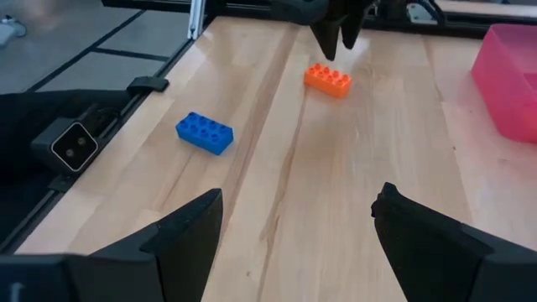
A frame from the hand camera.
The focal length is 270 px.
> Of the blue brick @ (202,131) or the orange brick @ (331,80), which one would someone be wrong to call the one on the left in this photo?
the orange brick
> Were the wrist camera rolled upside down about its lens axis, would the orange brick @ (331,80) show up to the right or left of the blue brick @ (202,131)?
left
> Would a line sliding down from the top of the photo reach the orange brick @ (331,80) before the blue brick @ (202,131)?
yes
> If objects in the photo were listed from top to bottom, which of the orange brick @ (331,80) or the blue brick @ (202,131) would come later?
the blue brick
